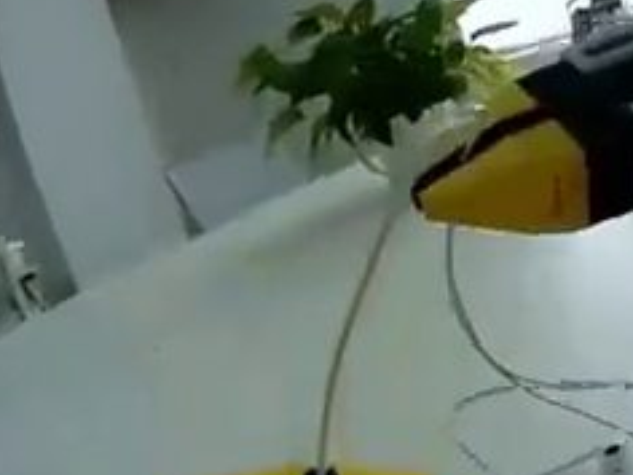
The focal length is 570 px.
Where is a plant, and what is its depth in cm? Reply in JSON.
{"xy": [350, 71], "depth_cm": 85.4}
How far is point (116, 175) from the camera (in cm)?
294.7
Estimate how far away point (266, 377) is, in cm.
42.1
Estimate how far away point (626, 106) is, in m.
0.142
